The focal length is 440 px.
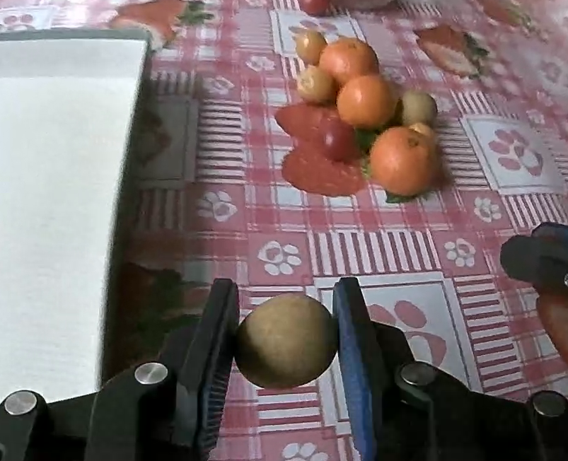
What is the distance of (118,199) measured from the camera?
170 mm

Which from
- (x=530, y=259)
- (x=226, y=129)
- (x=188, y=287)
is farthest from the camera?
(x=226, y=129)

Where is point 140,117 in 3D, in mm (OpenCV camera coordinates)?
(-84, -65, 239)

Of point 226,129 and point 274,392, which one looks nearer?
point 274,392

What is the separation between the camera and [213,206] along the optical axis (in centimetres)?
21.4

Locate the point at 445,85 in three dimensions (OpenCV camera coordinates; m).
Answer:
(0.125, -0.109, 0.306)

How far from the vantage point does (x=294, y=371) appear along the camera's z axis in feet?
0.34

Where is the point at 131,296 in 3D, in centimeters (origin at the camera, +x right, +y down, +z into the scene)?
(-6.6, 3.0, 18.2)

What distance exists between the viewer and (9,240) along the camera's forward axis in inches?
7.04

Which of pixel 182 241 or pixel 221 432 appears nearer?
pixel 221 432

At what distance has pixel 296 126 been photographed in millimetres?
255

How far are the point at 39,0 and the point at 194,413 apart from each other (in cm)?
37.7

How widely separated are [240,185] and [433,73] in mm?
193

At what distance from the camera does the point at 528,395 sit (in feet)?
0.59

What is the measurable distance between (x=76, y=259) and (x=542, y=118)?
1.152ft

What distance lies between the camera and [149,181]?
0.22 metres

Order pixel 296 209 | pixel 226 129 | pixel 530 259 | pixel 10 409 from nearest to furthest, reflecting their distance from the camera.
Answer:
pixel 10 409 → pixel 530 259 → pixel 296 209 → pixel 226 129

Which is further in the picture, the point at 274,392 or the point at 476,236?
the point at 476,236

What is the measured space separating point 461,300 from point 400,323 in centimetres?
3.8

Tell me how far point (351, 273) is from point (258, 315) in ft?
0.34

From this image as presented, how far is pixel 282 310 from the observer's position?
10.8 cm

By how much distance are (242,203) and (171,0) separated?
21.5cm

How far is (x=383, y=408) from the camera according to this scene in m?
0.08
